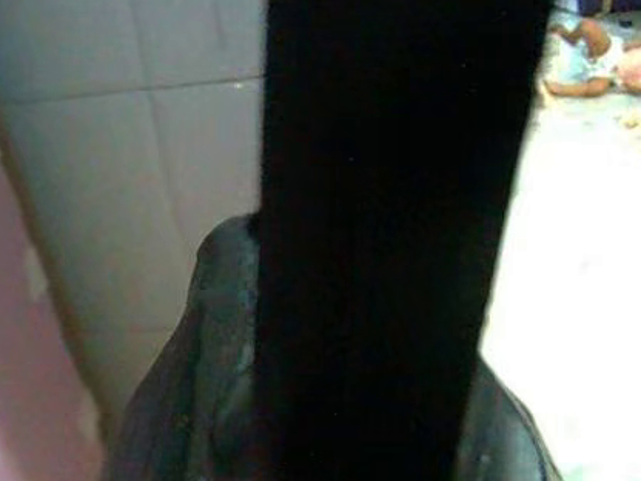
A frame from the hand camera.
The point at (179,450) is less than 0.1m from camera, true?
yes

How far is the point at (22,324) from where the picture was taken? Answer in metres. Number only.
0.41

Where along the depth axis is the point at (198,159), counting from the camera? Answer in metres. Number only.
0.52

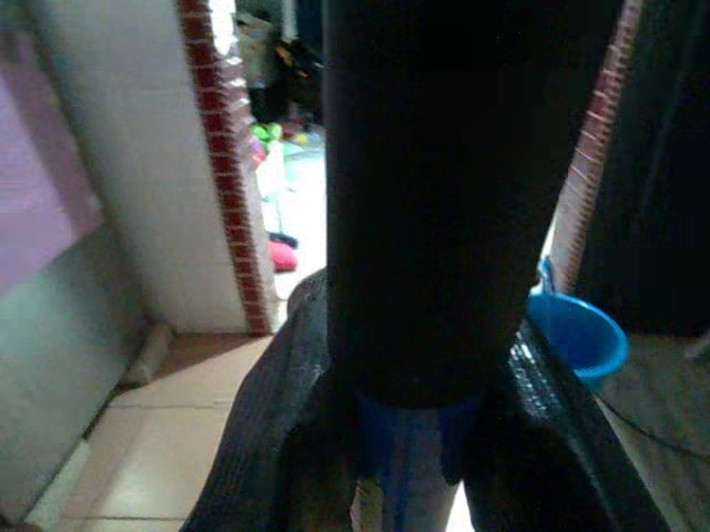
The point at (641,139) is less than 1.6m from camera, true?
yes

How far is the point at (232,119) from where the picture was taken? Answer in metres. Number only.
1.03

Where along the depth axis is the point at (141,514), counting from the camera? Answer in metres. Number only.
0.89

